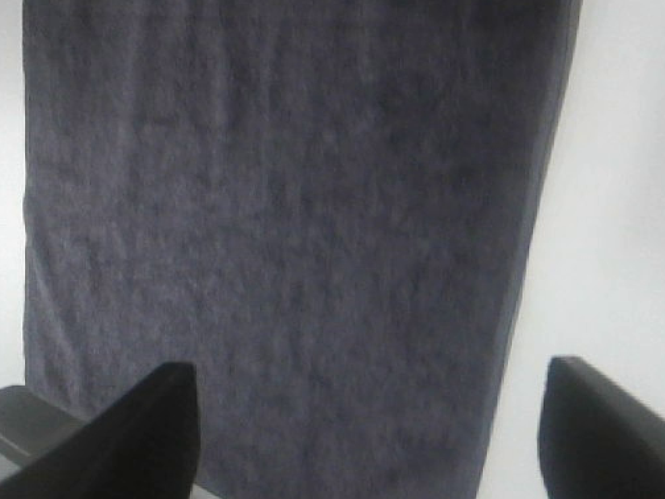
Depth check: which is nearer the camera, the point at [210, 345] or the point at [371, 36]?
(a) the point at [371, 36] (b) the point at [210, 345]
(a) the point at [371, 36]
The point at [124, 437] closer than the point at [558, 267]?
(a) Yes (b) No
(a) Yes
At what distance from the camera does the point at [281, 316] appear?
(a) 364 millimeters (b) 225 millimeters (c) 953 millimeters (d) 589 millimeters
(a) 364 millimeters
